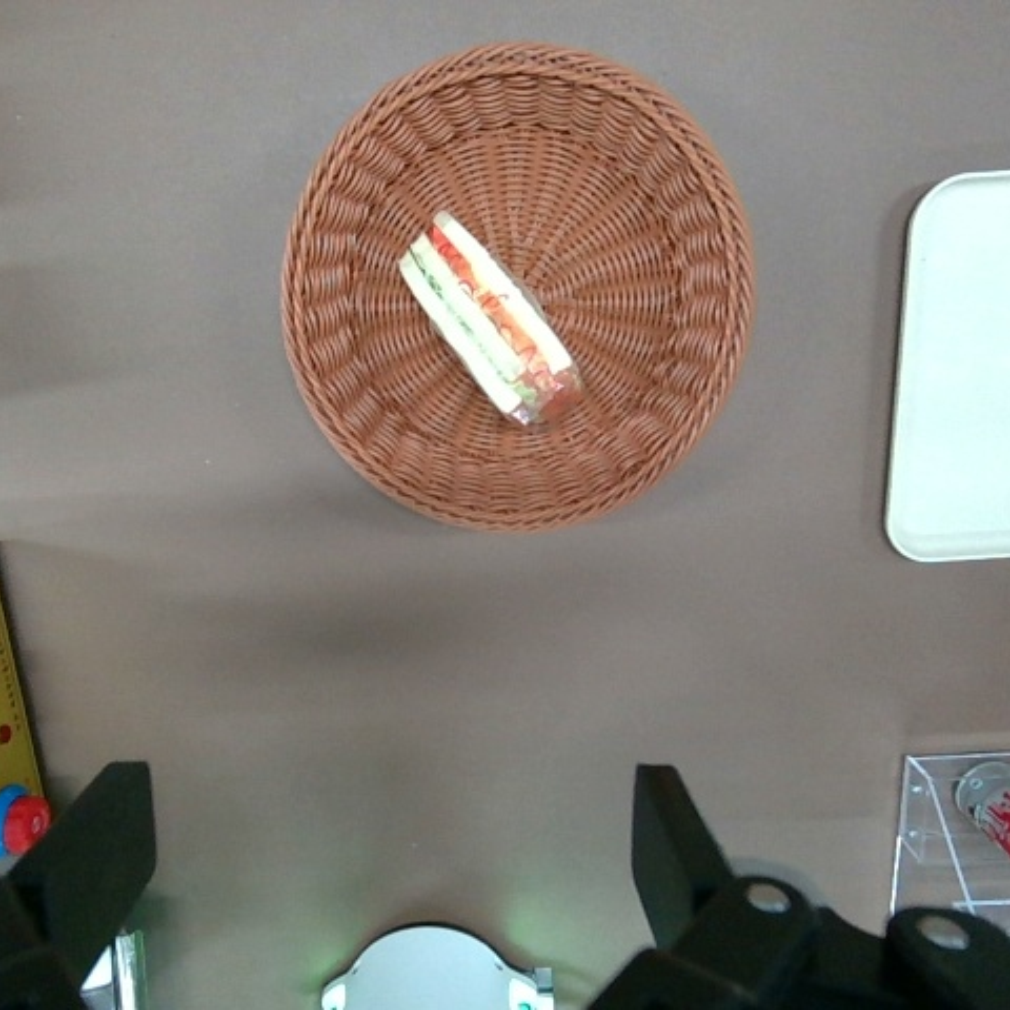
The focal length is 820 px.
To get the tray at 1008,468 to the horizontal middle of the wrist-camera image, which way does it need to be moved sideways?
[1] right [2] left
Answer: [2] left
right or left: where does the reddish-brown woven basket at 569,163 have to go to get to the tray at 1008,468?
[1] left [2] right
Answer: [2] right
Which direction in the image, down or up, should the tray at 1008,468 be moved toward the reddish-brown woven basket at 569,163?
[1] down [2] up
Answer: [2] up
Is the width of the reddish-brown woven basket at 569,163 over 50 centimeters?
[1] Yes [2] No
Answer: [2] No
